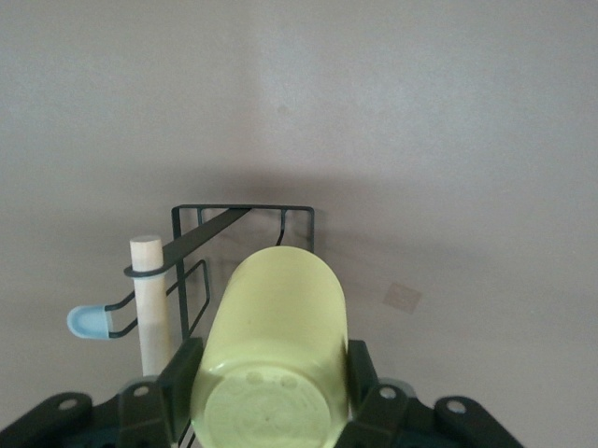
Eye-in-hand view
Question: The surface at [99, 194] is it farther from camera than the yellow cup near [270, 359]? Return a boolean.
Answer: True

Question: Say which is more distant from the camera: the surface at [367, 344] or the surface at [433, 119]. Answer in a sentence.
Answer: The surface at [367, 344] is deeper.

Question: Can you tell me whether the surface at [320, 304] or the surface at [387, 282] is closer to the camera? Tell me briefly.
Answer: Going with the surface at [320, 304].

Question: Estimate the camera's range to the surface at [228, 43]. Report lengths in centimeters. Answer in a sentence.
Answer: Its depth is about 30.4 cm.

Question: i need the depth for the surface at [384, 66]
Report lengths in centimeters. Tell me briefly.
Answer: Estimated at 29.4 cm.

